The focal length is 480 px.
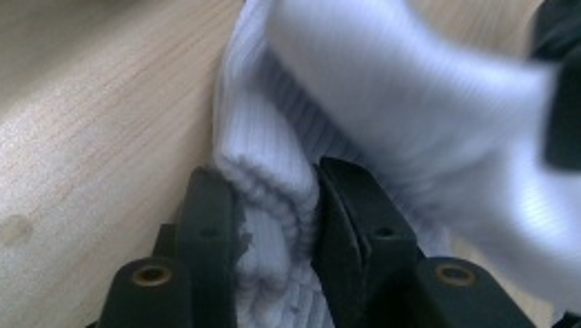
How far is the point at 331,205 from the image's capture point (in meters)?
0.090

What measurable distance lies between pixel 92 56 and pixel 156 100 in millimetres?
18

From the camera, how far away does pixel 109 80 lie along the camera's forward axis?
109 millimetres

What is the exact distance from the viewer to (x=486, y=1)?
25.7 centimetres

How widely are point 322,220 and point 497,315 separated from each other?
0.038 m

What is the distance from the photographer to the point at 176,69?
122 millimetres

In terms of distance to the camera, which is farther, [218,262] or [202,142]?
[202,142]

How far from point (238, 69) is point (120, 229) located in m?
0.043

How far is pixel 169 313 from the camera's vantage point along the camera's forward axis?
0.196 feet

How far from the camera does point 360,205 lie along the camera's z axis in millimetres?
86

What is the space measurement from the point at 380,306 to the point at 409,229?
0.013 m

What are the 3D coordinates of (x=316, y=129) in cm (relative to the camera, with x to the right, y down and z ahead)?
(0.5, -0.8, 11.0)

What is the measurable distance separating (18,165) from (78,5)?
0.044m

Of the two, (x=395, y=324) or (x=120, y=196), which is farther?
(x=120, y=196)

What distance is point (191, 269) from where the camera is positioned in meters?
0.071

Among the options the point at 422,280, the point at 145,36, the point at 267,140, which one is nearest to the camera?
the point at 422,280

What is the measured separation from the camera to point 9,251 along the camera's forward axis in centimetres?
8.4

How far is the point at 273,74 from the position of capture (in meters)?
0.110

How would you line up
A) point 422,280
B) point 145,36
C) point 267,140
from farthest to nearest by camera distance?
point 145,36
point 267,140
point 422,280

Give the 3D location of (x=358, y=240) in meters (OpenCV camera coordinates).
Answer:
(0.010, 0.012, 0.078)

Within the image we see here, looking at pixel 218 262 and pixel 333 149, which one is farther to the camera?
pixel 333 149

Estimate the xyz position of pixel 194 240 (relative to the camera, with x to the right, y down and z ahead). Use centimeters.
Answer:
(-1.5, 1.2, 7.3)
